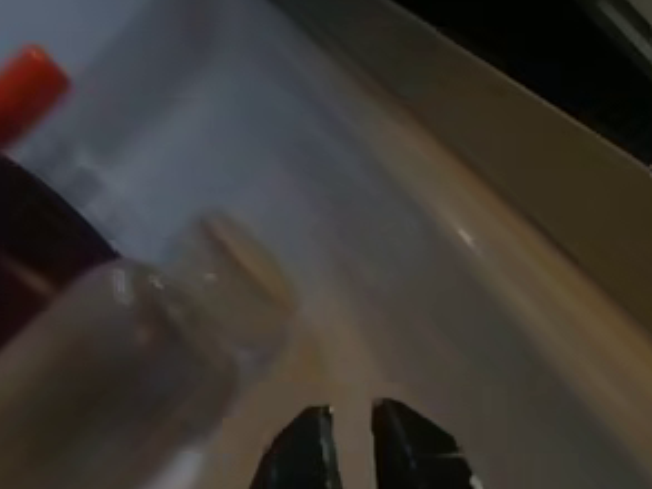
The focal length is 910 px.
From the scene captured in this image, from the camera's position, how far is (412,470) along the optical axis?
0.09 meters

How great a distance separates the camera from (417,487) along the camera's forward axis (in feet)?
0.28

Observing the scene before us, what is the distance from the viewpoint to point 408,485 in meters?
0.09

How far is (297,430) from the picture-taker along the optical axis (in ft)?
0.31

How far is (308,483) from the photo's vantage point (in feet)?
0.28
